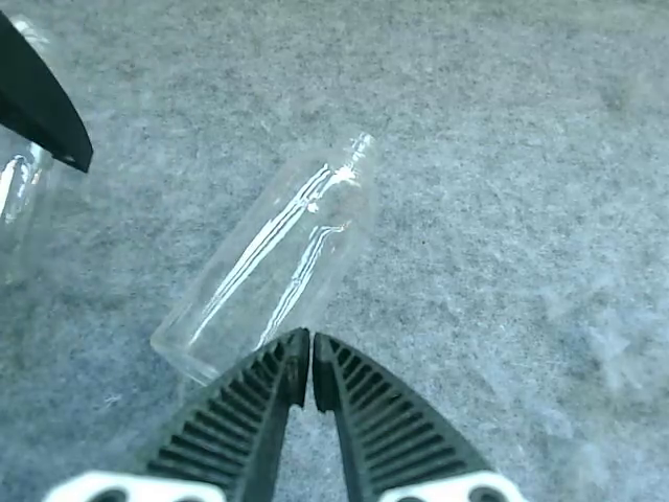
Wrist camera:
**Question:** How far into the scene is the surface at (367, 416), counting from the camera?
**Answer:** 0.092 metres

**Question:** Is the surface at (457, 282) nearer the camera than the surface at (159, 55) is? (Y/N)
**Answer:** Y

**Question:** Please tell me the depth of the surface at (277, 169) as seen from the camera.
**Answer:** 0.213 metres

**Question:** What's the depth of the surface at (452, 312) in this frame?
**Answer:** 0.186 metres

**Question:** What's the range from the camera to the surface at (207, 131)?
**Answer:** 0.220 metres

